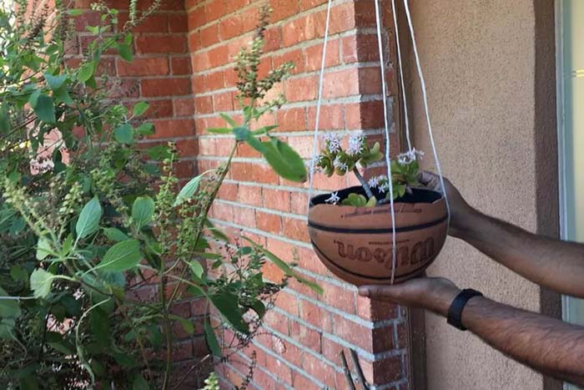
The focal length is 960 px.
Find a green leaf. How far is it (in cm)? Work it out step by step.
Location: (284, 266)
Endpoints: (242, 236), (321, 293)
Apparent size = sqrt((321 - 242)^2 + (293 - 236)^2) = 97 px
Real size ≈ 15.2 cm
Depth = focal length * real size / apparent size = 960 * 15.2 / 97 = 150.4 cm
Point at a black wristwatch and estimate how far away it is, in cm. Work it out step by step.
Location: (460, 306)
Endpoints: (451, 324), (470, 288)
Apparent size = sqrt((470 - 451)^2 + (324 - 288)^2) = 41 px
Real size ≈ 6.7 cm
Depth = focal length * real size / apparent size = 960 * 6.7 / 41 = 156.9 cm
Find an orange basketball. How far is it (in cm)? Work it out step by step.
Location: (373, 235)
Endpoints: (313, 242), (446, 230)
Apparent size = sqrt((446 - 313)^2 + (242 - 230)^2) = 134 px
Real size ≈ 22.5 cm
Depth = focal length * real size / apparent size = 960 * 22.5 / 134 = 161.2 cm
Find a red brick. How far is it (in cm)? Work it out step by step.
Location: (143, 67)
Endpoints: (118, 68), (168, 65)
Apparent size = sqrt((168 - 118)^2 + (68 - 65)^2) = 50 px
Real size ≈ 16.4 cm
Depth = focal length * real size / apparent size = 960 * 16.4 / 50 = 314.9 cm
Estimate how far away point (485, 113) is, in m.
2.026
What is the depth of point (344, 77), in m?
2.168
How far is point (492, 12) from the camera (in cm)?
198.6
